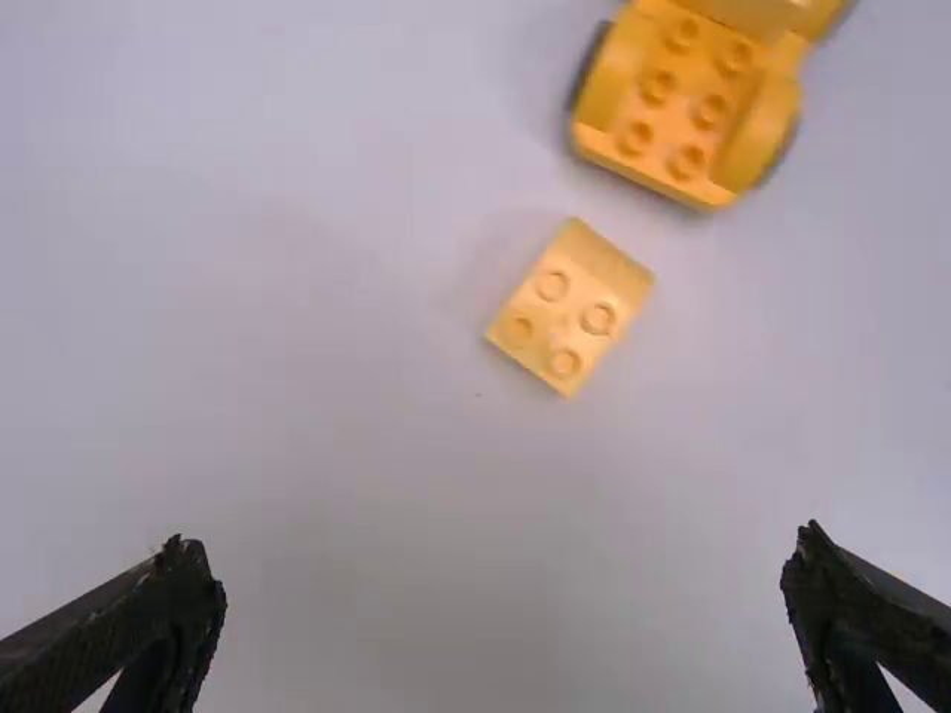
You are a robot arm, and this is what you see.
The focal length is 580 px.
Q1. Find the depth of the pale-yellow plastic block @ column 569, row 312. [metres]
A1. I'd estimate 0.166 m.

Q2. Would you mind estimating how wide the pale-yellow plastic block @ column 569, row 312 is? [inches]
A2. Roughly 1.7 in.

